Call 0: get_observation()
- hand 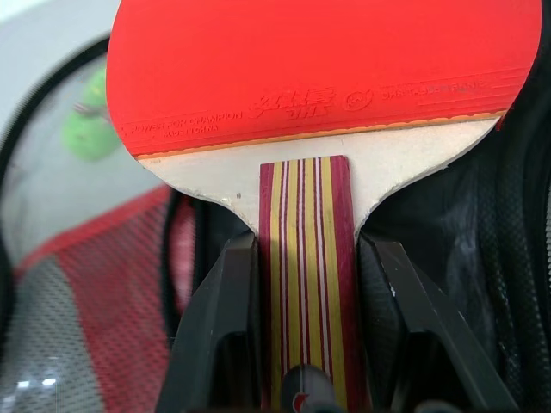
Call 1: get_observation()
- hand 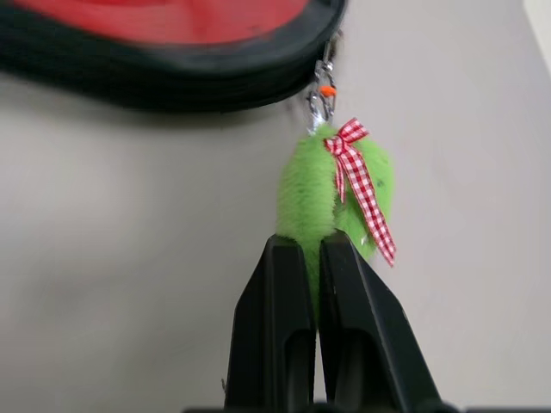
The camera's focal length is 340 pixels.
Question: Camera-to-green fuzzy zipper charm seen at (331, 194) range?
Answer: 9.7 cm

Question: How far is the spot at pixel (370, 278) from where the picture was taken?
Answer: 7.2 cm

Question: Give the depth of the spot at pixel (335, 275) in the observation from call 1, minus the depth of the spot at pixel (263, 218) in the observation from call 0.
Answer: -2.0 cm

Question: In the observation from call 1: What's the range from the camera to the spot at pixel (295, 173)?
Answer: 9.8 cm

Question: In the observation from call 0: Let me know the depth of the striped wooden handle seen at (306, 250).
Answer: 8.2 cm

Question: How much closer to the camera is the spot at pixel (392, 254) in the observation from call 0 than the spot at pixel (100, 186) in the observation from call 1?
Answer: 2.6 cm

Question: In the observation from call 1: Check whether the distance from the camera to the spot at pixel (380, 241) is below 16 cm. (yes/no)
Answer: yes

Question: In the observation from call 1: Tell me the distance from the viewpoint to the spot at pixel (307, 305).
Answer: 6.5 cm

